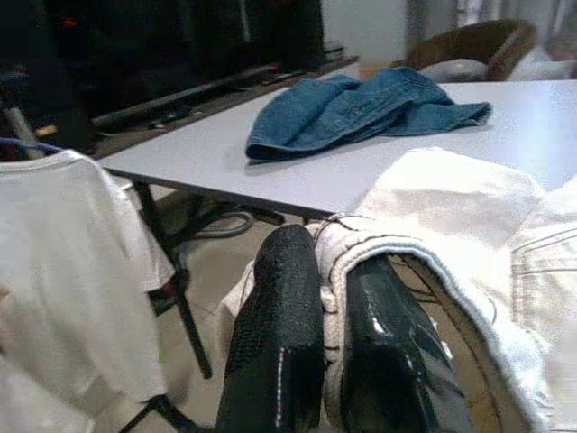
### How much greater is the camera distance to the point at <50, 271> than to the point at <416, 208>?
Along the depth axis, the point at <50, 271> lies beyond the point at <416, 208> by 357 mm.

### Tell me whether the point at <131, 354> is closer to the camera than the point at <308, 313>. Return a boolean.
False

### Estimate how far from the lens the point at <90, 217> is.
The photo places the point at <90, 217> at a depth of 653 mm.

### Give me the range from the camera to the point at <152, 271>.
The distance between the camera and the point at <152, 271> comes out to 683 mm.

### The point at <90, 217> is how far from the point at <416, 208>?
Measured in 3D, the distance from the point at <416, 208> to the point at <90, 217> is 574 mm.

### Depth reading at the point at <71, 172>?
From the viewpoint of this photo, the point at <71, 172> is 622 mm away.

